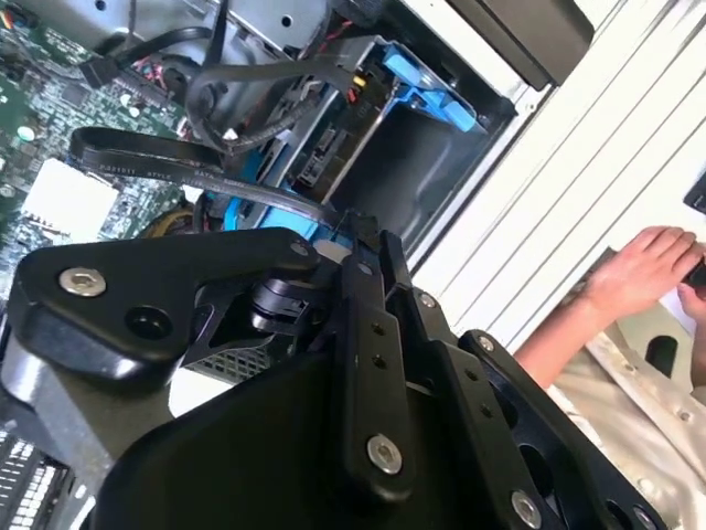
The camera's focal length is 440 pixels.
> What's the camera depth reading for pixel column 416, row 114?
27.9 centimeters.
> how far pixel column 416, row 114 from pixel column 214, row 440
25.6 centimeters.
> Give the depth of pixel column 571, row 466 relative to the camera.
8.5 centimeters.
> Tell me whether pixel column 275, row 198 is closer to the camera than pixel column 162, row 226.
Yes.
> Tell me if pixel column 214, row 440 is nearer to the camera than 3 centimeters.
No.
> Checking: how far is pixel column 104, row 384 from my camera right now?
6.6 centimeters.
